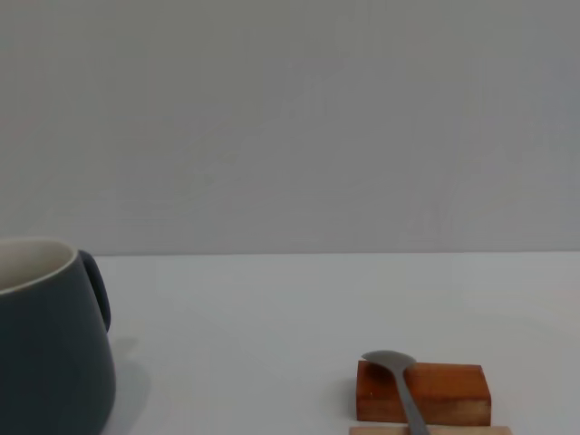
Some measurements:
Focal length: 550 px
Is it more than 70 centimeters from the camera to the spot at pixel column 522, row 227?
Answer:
no
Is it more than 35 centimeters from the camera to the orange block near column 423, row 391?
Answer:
no
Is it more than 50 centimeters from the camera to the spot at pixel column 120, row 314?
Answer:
no
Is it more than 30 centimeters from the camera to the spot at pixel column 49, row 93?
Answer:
yes
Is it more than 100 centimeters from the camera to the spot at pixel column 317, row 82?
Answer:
no
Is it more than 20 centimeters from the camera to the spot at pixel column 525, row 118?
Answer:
yes
